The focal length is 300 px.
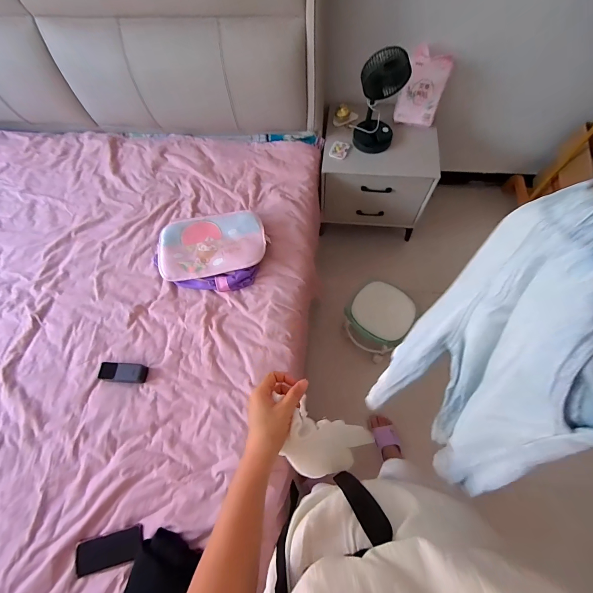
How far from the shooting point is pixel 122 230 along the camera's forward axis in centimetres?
113.1

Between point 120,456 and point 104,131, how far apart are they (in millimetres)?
1316

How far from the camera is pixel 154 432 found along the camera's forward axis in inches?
34.09

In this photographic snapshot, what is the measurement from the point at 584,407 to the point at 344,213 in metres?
1.274

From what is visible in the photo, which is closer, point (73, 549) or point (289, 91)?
point (73, 549)

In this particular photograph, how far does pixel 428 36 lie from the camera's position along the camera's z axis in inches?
61.17

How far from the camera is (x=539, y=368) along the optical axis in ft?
0.716

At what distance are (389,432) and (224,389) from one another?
69.7 centimetres

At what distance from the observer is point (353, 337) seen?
1298 mm

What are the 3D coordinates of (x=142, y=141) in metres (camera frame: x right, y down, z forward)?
(-0.653, -0.655, 1.275)

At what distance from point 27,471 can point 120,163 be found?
3.658ft

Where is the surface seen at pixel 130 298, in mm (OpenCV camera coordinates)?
(-575, 7, 1033)

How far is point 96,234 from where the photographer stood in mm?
1126

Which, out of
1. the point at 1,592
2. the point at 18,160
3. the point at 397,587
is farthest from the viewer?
the point at 18,160

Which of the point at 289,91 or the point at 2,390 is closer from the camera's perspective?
the point at 2,390

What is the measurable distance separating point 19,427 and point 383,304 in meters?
1.281

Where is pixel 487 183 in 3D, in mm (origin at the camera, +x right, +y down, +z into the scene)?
(1052, -623, 1629)

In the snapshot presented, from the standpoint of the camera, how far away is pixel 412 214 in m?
1.362

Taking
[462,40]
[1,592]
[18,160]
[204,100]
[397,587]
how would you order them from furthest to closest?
1. [462,40]
2. [18,160]
3. [204,100]
4. [1,592]
5. [397,587]

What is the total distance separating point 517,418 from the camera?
0.812ft

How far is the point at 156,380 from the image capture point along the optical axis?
93.4 cm

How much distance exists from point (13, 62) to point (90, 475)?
1500 mm

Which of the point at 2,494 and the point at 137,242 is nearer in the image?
the point at 2,494
